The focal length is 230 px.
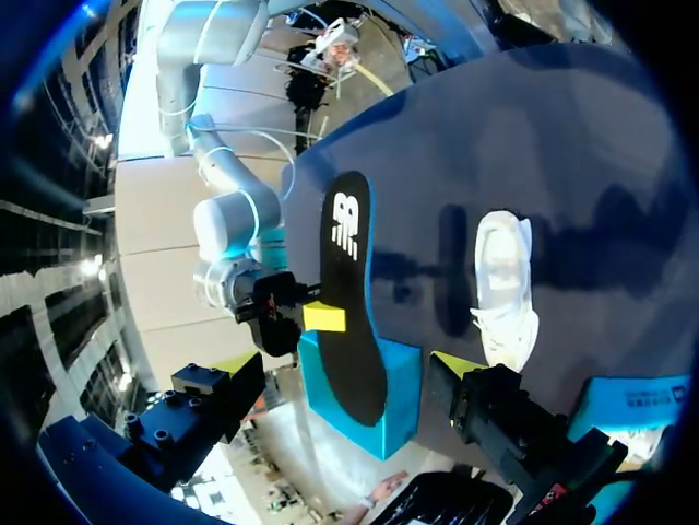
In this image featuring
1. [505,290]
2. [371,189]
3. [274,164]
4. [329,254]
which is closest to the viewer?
[371,189]

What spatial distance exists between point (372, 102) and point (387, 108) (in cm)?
126.8

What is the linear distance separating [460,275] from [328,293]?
0.316m

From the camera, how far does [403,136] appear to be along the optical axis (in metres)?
0.473

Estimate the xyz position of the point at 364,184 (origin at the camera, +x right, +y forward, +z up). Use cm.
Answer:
(1.4, 18.1, 6.9)

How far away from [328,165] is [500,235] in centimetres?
59.2

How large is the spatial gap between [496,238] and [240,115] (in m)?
2.427

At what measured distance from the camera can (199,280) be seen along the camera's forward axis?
0.376 metres

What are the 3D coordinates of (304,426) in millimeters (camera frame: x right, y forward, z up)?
(-737, 3228, -2685)

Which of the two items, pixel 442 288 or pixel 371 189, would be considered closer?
pixel 371 189

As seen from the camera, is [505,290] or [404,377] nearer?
[505,290]

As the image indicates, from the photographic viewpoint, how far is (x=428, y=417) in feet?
1.623

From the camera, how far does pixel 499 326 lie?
0.266 metres

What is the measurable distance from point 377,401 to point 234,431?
0.163m

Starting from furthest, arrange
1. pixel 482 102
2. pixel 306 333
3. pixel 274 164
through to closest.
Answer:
1. pixel 274 164
2. pixel 306 333
3. pixel 482 102

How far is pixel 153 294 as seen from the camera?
1525 mm

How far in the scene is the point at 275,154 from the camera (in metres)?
2.011

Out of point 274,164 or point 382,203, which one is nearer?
point 382,203

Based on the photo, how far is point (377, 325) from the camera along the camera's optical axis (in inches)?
24.23

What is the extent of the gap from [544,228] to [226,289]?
20.51 inches

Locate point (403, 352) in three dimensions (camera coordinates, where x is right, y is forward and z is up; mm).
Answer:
(131, 504, -197)

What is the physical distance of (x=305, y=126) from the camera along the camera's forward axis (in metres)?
2.152

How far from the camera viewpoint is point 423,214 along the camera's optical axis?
0.472 metres
